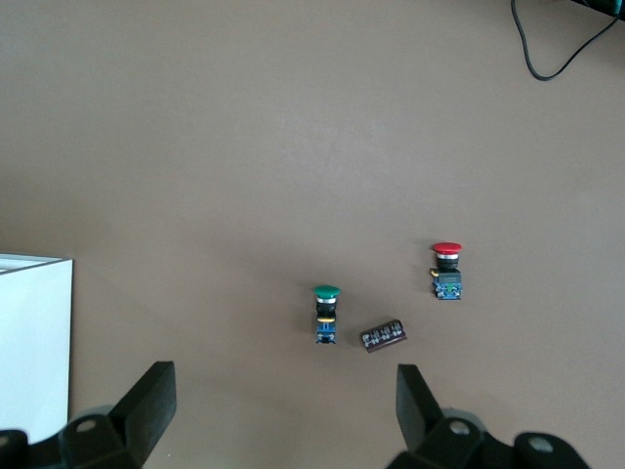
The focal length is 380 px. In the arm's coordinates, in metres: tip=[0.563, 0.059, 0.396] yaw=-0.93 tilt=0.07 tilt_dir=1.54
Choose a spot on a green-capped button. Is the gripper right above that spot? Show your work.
Green-capped button: pixel (326, 292)
Going straight down, the gripper lands at: (319, 255)
Error right in the image ≈ 0.011 m
Error up in the image ≈ -0.051 m
Image right, in the arm's axes = (cos(yaw), sin(yaw)) = (cos(-0.93), sin(-0.93)) = (0.598, -0.802)
Image up, in the arm's axes = (-sin(yaw), cos(yaw)) = (0.802, 0.598)
Move = error right × image right + error up × image up = 0.011 × (0.598, -0.802) + (-0.051) × (0.802, 0.598) = (-0.034, -0.039) m
Target = tip + move = (0.563, 0.059) + (-0.034, -0.039) = (0.529, 0.020) m
Distance to move = √((-0.034)² + (-0.039)²) = 0.052 m
Lined up (within 0.02 m)? 0.052 ≥ 0.02, so no
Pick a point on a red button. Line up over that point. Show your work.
Red button: pixel (443, 248)
Going straight down, the gripper lands at: (319, 255)
Error right in the image ≈ 0.176 m
Error up in the image ≈ 0.011 m
Image right, in the arm's axes = (cos(yaw), sin(yaw)) = (cos(-0.93), sin(-0.93)) = (0.598, -0.802)
Image up, in the arm's axes = (-sin(yaw), cos(yaw)) = (0.802, 0.598)
Move = error right × image right + error up × image up = 0.176 × (0.598, -0.802) + 0.011 × (0.802, 0.598) = (0.114, -0.135) m
Target = tip + move = (0.563, 0.059) + (0.114, -0.135) = (0.677, -0.076) m
Distance to move = √(0.114² + (-0.135)²) = 0.177 m
Lined up already (within 0.02 m)? 0.177 ≥ 0.02, so no
